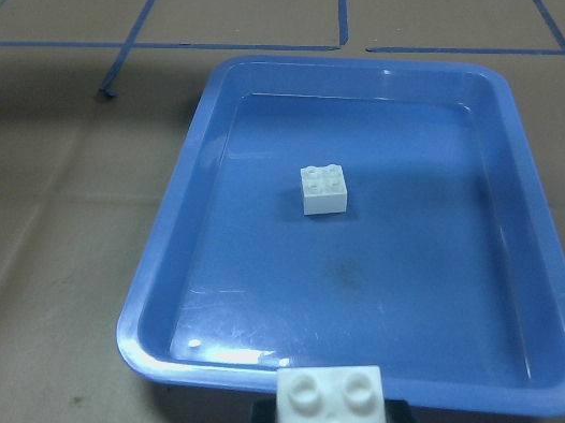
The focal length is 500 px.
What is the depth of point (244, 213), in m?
0.38
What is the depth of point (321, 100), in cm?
47.6
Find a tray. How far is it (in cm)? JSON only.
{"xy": [437, 283], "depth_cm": 33.4}
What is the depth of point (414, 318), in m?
0.32
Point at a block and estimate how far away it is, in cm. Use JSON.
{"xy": [326, 194], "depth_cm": 36.3}
